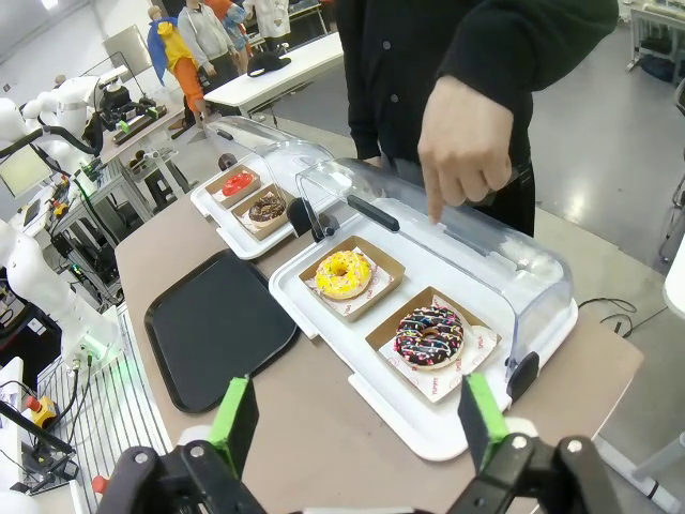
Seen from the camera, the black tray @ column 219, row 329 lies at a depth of 0.66 m.
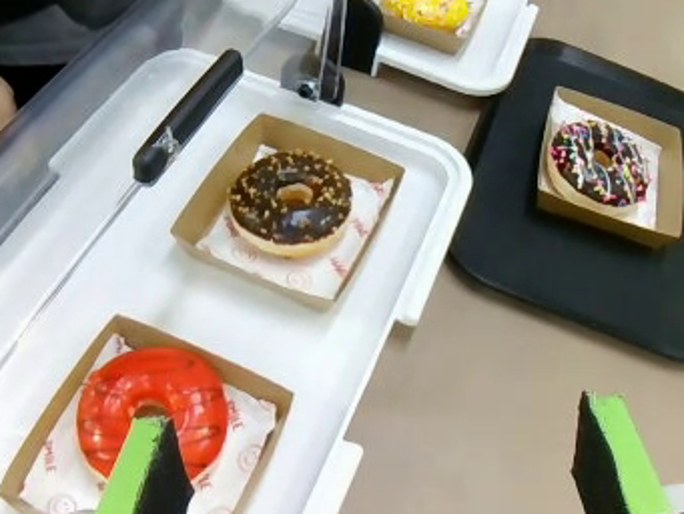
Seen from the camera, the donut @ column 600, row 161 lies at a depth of 0.60 m.
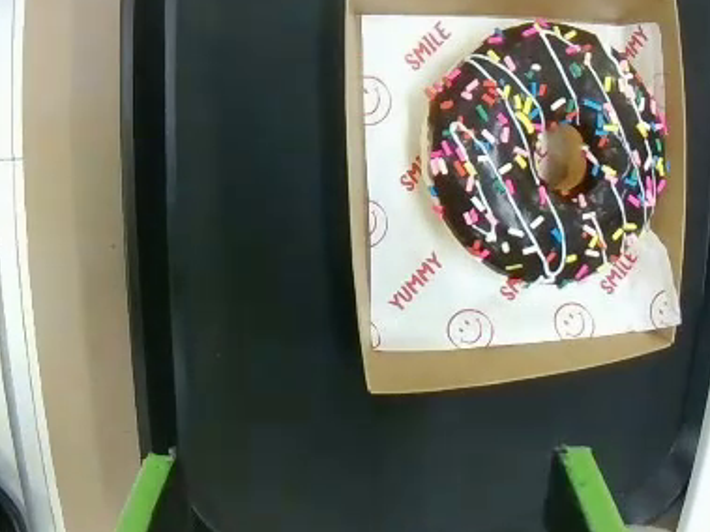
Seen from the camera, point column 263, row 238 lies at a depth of 0.23 m.
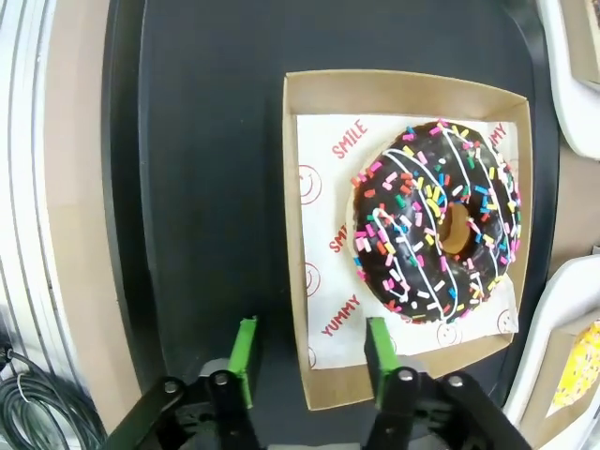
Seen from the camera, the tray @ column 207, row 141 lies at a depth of 0.13 m.
